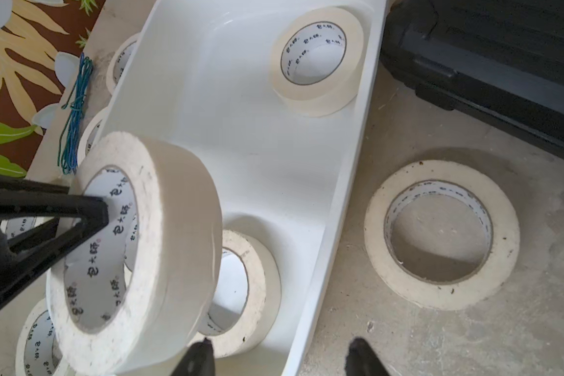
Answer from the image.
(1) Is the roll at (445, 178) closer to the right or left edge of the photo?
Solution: right
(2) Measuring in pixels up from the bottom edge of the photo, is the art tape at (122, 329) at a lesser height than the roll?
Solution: yes
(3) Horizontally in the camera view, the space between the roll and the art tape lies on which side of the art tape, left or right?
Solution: right
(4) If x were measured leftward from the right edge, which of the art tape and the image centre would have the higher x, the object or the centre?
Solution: the object
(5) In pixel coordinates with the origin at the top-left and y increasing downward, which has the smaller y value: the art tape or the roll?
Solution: the roll
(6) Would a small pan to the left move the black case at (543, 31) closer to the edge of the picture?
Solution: yes
